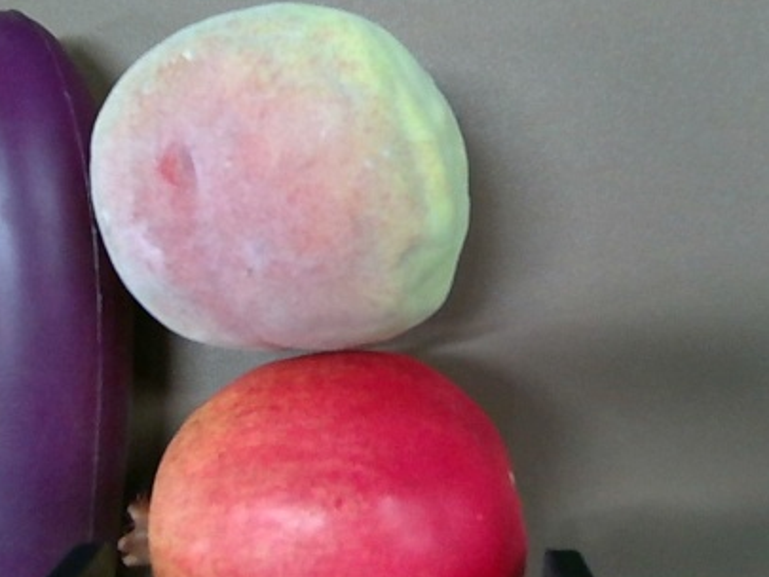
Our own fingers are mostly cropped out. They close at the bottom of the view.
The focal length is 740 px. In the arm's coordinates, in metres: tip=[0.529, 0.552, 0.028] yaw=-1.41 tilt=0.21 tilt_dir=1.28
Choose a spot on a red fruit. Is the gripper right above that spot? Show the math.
Red fruit: pixel (331, 532)
Spot straight below the gripper: (334, 564)
Error right in the image ≈ 0.008 m
Error up in the image ≈ 0.020 m
Image right, in the arm's axes = (cos(yaw), sin(yaw)) = (cos(-1.41), sin(-1.41)) = (0.160, -0.987)
Image up, in the arm's axes = (-sin(yaw), cos(yaw)) = (0.987, 0.160)
Move = error right × image right + error up × image up = 0.008 × (0.160, -0.987) + 0.020 × (0.987, 0.160) = (0.021, -0.005) m
Goal = tip + move = (0.529, 0.552) + (0.021, -0.005) = (0.550, 0.547) m
Length of the move = √(0.021² + (-0.005)²) = 0.022 m
Lined up (within 0.02 m)? 0.022 ≥ 0.02, so no
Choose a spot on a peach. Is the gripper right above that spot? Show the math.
Peach: pixel (274, 181)
Spot straight below the gripper: (334, 564)
Error right in the image ≈ -0.001 m
Error up in the image ≈ 0.080 m
Image right, in the arm's axes = (cos(yaw), sin(yaw)) = (cos(-1.41), sin(-1.41)) = (0.160, -0.987)
Image up, in the arm's axes = (-sin(yaw), cos(yaw)) = (0.987, 0.160)
Move = error right × image right + error up × image up = -0.001 × (0.160, -0.987) + 0.080 × (0.987, 0.160) = (0.079, 0.014) m
Goal = tip + move = (0.529, 0.552) + (0.079, 0.014) = (0.608, 0.566) m
Length of the move = √(0.079² + 0.014²) = 0.080 m
Lined up (within 0.02 m)? 0.080 ≥ 0.02, so no
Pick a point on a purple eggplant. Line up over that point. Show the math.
Purple eggplant: pixel (27, 372)
Spot straight below the gripper: (334, 564)
Error right in the image ≈ -0.073 m
Error up in the image ≈ 0.042 m
Image right, in the arm's axes = (cos(yaw), sin(yaw)) = (cos(-1.41), sin(-1.41)) = (0.160, -0.987)
Image up, in the arm's axes = (-sin(yaw), cos(yaw)) = (0.987, 0.160)
Move = error right × image right + error up × image up = -0.073 × (0.160, -0.987) + 0.042 × (0.987, 0.160) = (0.030, 0.079) m
Goal = tip + move = (0.529, 0.552) + (0.030, 0.079) = (0.559, 0.631) m
Length of the move = √(0.030² + 0.079²) = 0.085 m
Lined up already (within 0.02 m)? 0.085 ≥ 0.02, so no
